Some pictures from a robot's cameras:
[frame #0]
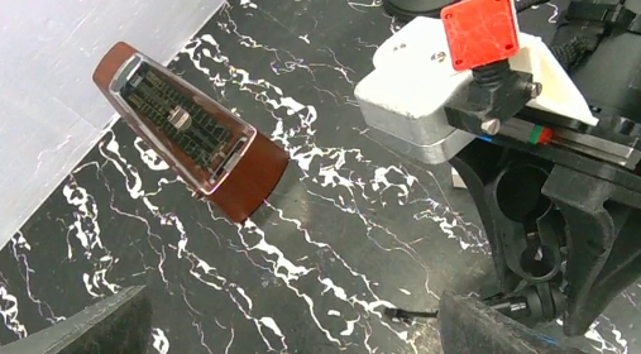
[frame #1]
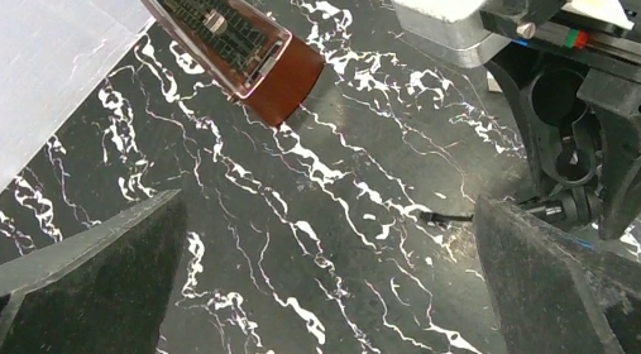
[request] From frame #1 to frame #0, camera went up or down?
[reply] Up
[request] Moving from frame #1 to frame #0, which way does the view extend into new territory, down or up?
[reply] Up
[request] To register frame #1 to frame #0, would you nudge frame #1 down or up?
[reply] Down
